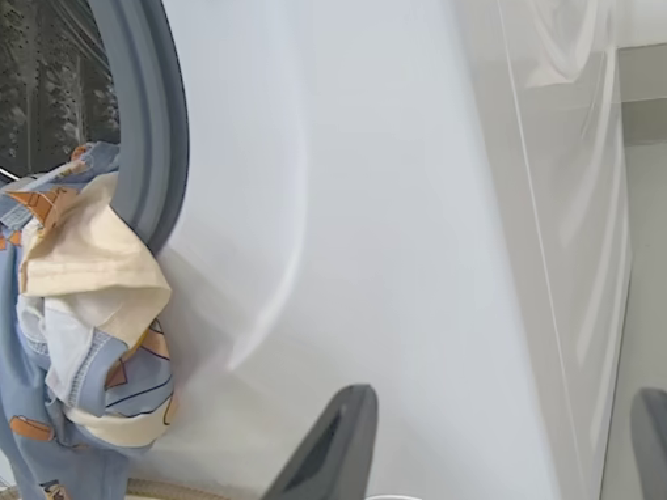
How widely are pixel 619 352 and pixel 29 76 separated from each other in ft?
1.879

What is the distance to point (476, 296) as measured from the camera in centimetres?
27.1

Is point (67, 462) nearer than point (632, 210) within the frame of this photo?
Yes

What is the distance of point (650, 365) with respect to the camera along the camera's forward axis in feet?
1.790

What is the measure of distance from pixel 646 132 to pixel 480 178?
0.725 meters

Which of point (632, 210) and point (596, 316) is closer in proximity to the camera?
point (596, 316)

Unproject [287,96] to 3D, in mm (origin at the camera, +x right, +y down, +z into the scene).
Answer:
(-16, -59, 264)

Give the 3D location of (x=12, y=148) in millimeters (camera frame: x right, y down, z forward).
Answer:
(-255, -80, 593)

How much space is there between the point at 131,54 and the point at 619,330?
45.0 cm

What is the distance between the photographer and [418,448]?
13.89 inches

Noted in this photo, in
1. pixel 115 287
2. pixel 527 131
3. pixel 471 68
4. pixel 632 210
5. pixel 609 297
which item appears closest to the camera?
pixel 471 68

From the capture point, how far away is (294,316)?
12.87 inches

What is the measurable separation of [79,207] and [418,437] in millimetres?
218

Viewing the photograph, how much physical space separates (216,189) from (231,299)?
0.066m

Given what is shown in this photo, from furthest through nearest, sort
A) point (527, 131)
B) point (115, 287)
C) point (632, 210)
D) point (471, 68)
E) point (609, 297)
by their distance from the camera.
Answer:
point (632, 210), point (609, 297), point (115, 287), point (527, 131), point (471, 68)

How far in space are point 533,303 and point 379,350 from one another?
8.0 cm

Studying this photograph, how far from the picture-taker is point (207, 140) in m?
0.308

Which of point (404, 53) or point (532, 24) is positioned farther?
point (532, 24)

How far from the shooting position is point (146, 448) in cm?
40.5

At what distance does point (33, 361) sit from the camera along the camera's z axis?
0.384m

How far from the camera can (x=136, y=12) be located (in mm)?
278

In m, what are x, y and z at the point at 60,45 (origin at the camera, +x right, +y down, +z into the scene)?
(-0.239, -0.183, 0.656)

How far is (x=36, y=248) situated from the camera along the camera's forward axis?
356mm
